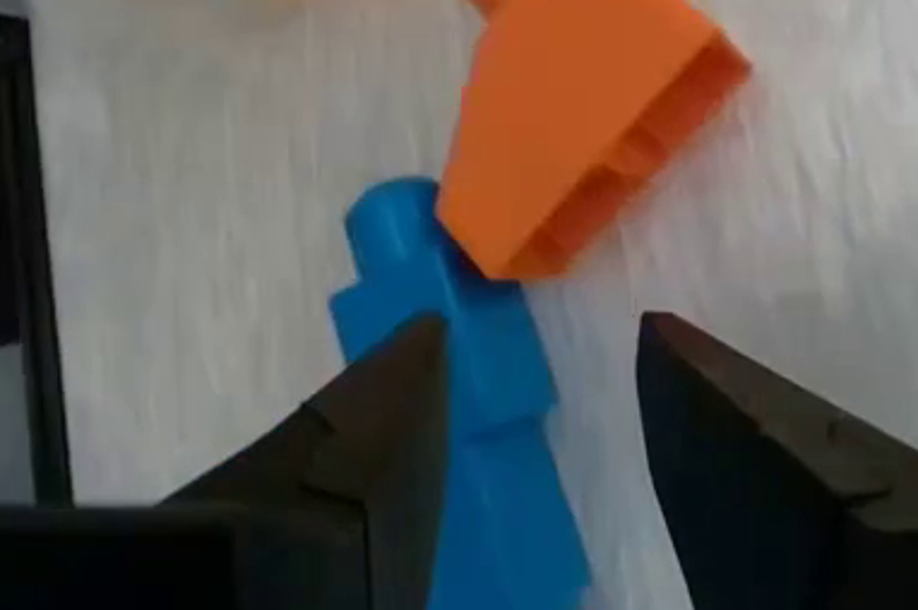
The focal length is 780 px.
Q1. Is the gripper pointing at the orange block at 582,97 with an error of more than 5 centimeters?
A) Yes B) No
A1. B)

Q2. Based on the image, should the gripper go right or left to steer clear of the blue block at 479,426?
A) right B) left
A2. A)

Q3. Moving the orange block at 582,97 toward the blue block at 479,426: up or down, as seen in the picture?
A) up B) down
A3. B)

